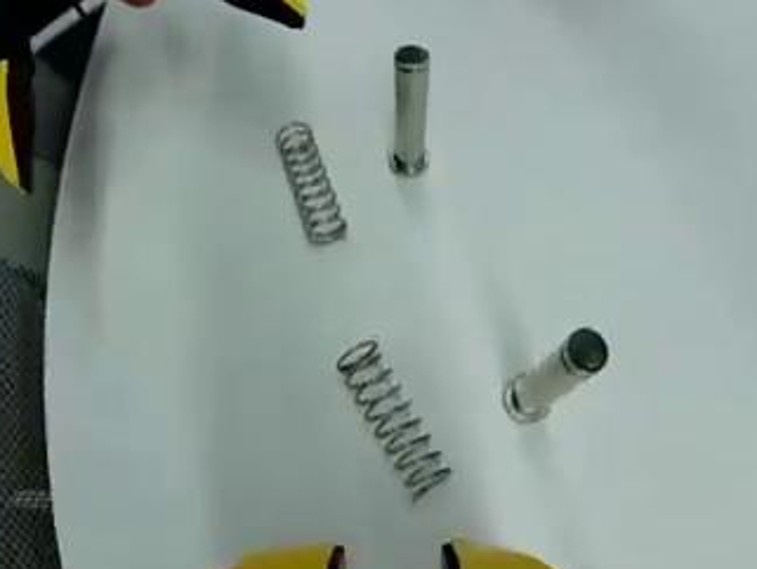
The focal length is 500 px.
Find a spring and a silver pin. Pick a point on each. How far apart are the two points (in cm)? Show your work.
Spring: pixel (380, 397), depth ≈ 16.2 cm
Silver pin: pixel (411, 60), depth ≈ 14.0 cm
Difference across the image ≈ 10.7 cm
Depth difference = 16.2 - 14.0 = 2.2 cm
Distance = √(difference across the image² + depth difference²) = √(10.7² + 2.2²) = 10.9 cm
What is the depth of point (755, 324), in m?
0.164
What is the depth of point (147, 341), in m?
0.176
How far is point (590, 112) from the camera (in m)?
0.203
